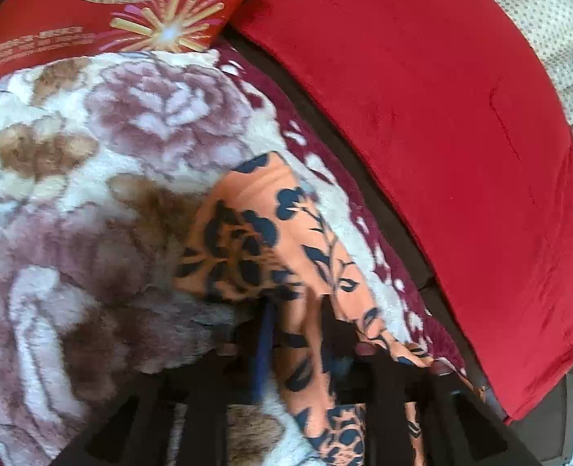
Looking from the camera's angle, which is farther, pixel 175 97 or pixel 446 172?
pixel 446 172

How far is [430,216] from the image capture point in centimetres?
28.6

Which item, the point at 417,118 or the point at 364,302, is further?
the point at 417,118

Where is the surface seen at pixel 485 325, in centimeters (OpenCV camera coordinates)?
(34.1, 15.7, 30.5)

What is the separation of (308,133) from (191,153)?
0.479 feet

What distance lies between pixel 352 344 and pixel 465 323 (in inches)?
14.50

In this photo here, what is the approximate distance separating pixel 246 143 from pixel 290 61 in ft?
0.585

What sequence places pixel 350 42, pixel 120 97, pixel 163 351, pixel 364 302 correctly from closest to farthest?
pixel 163 351 < pixel 120 97 < pixel 364 302 < pixel 350 42

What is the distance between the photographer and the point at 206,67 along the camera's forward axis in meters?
0.192

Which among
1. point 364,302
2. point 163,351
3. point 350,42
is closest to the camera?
point 163,351

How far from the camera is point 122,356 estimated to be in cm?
7.4

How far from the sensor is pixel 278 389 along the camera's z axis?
0.350 feet

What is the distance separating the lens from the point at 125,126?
0.117 m

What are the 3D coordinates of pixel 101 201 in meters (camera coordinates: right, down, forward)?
(-0.088, -0.015, 0.094)

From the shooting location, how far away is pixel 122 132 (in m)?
0.114

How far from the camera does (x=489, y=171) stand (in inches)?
10.14

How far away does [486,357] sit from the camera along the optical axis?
0.315 metres

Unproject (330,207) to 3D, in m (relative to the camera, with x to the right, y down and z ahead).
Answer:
(0.036, -0.021, 0.201)

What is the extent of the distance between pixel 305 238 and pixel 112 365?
0.118m

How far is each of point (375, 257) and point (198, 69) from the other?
243 mm

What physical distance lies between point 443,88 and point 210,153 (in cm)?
30.7

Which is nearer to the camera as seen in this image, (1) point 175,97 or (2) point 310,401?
(2) point 310,401

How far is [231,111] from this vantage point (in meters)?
0.183
